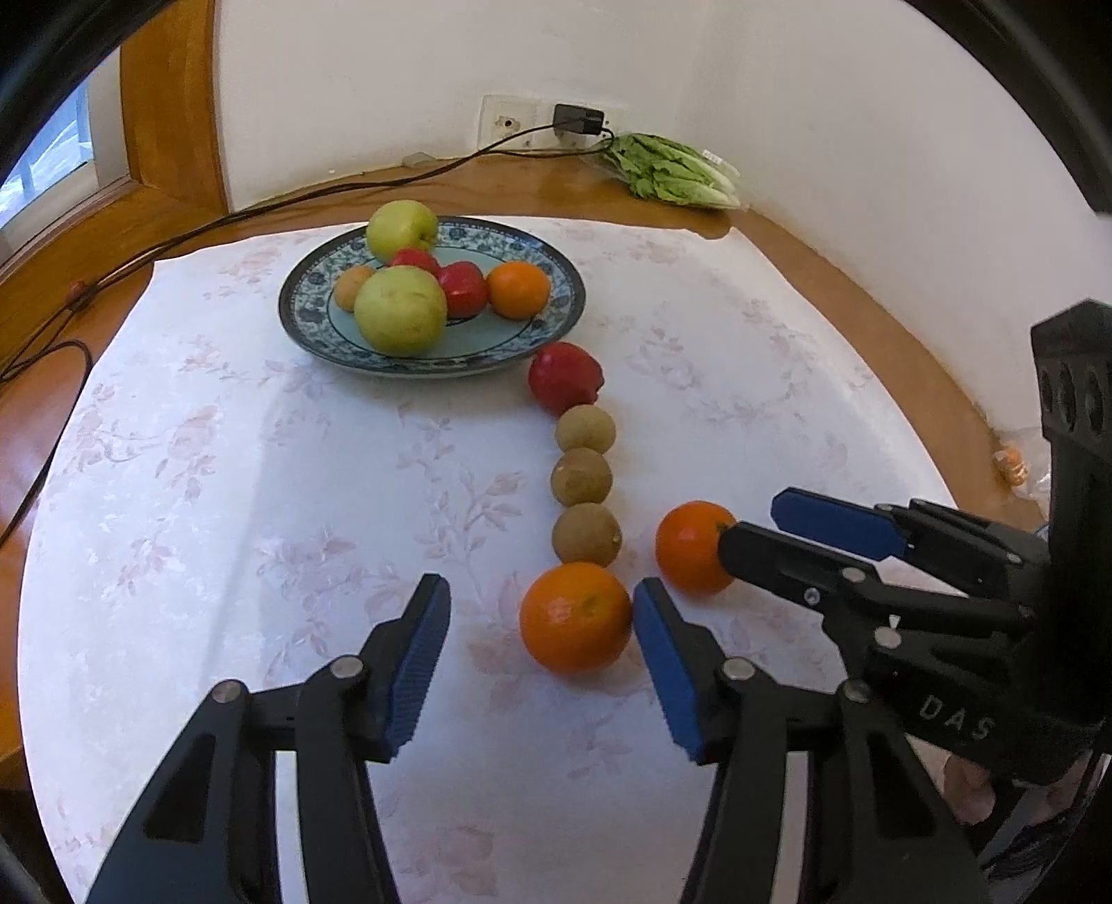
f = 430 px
Input: Is a small cleared corner of the counter enough for the bagged lettuce if it's enough for the red fruit located at 565,376?
Output: no
Input: Is it a mistake to think the bagged lettuce is larger in real life than the red fruit located at 565,376?
Output: no
Input: With y growing downward, would a filter keeping objects whose y is smaller than the y of the orange located at 575,616 keep the bagged lettuce?
Output: yes
